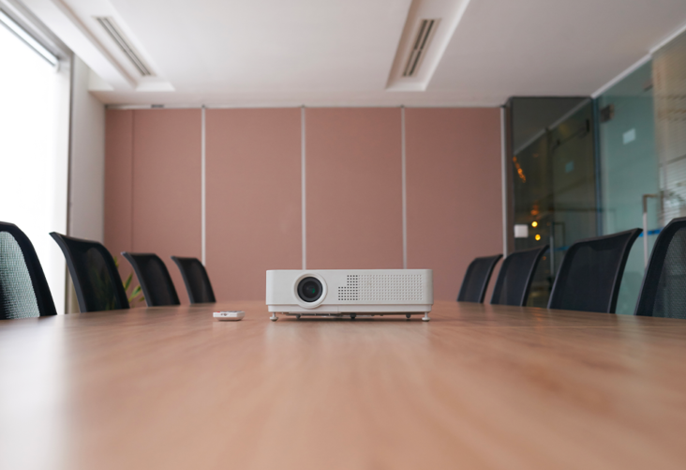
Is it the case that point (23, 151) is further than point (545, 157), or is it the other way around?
point (545, 157)

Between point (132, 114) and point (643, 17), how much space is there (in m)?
5.50

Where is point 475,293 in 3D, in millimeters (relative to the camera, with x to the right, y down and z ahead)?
(1018, 447, 3614)

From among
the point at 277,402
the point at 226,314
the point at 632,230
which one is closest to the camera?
the point at 277,402

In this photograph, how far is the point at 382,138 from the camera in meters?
5.85

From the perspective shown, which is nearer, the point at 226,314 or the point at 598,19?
the point at 226,314

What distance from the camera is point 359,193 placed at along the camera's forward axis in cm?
579

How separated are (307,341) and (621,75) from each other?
18.7ft

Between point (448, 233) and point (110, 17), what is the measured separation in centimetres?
416

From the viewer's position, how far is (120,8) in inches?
151

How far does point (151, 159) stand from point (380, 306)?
545cm

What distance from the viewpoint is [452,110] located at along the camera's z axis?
232 inches

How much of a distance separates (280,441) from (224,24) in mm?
4379

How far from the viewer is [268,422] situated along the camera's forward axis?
240mm

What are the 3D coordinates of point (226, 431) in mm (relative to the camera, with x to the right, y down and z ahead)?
(-56, 93, 223)

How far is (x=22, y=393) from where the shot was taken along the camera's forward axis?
32cm

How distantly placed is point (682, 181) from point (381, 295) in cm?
410

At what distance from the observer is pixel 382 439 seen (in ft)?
0.71

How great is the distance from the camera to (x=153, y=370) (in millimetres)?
413

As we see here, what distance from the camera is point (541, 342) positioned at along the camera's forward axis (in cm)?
64

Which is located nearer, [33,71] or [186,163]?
[33,71]

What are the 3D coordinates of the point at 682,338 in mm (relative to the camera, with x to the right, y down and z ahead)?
(501, 152, 694)

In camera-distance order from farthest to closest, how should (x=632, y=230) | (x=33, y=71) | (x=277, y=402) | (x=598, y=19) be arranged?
(x=33, y=71) > (x=598, y=19) > (x=632, y=230) > (x=277, y=402)
